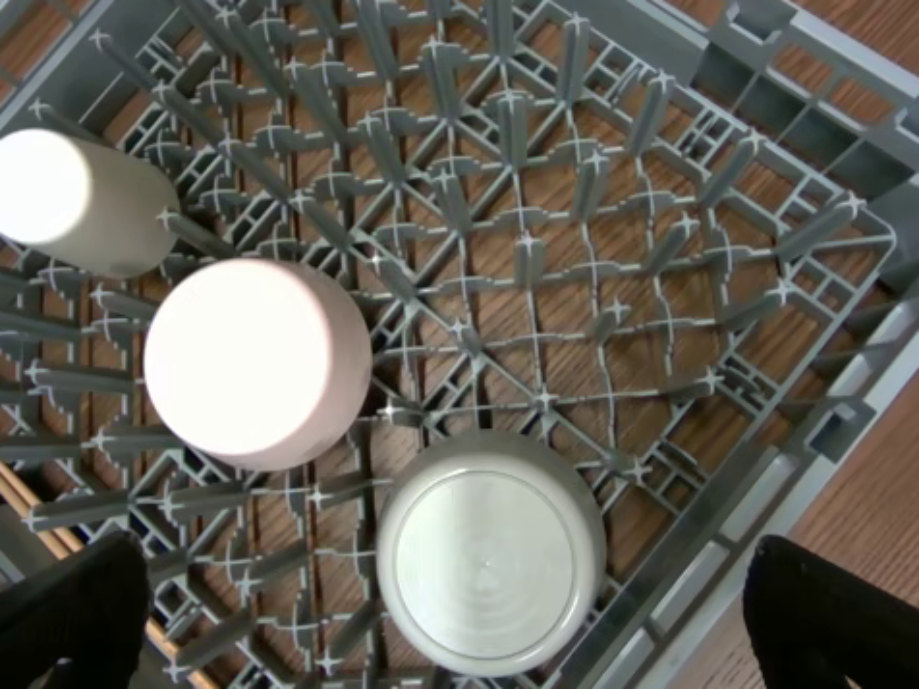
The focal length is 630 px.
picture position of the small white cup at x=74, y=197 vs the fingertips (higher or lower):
higher
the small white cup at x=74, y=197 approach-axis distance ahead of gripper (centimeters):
23.1
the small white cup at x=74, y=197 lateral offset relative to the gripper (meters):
0.182 to the left
